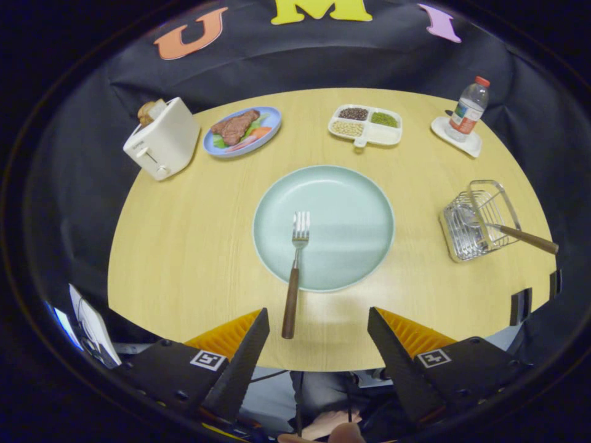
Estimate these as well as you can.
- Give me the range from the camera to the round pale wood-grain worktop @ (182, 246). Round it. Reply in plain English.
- It's about 32 cm away.
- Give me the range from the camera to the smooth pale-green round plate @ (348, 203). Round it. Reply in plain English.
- It's about 29 cm away.
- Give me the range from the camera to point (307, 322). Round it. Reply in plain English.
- It's about 23 cm away.
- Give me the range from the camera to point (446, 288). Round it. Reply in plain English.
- It's about 21 cm away.
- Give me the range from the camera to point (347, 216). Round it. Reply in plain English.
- It's about 28 cm away.
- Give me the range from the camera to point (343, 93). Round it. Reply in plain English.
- It's about 49 cm away.
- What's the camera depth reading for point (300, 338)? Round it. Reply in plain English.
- The camera is 22 cm from point (300, 338).
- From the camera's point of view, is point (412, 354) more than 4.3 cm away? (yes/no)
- Yes.
